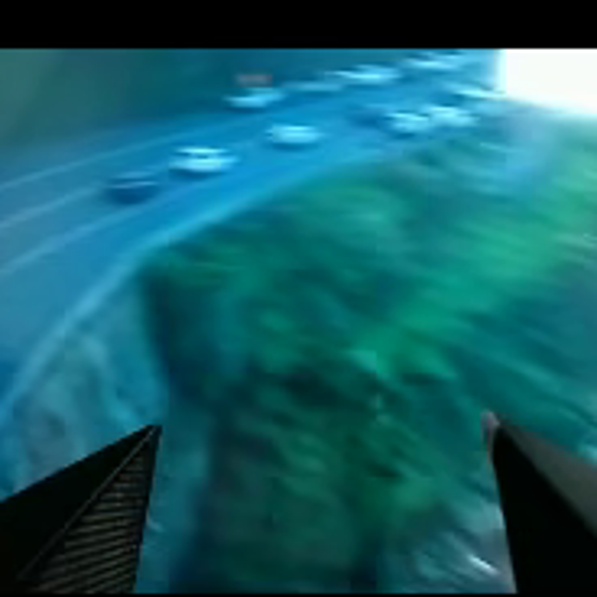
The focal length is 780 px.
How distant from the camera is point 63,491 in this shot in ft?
0.30

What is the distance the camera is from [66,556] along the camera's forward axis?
0.280 ft

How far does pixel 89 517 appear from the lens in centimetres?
9.1

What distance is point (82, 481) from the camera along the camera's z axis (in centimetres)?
9.6

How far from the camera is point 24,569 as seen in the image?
77 millimetres
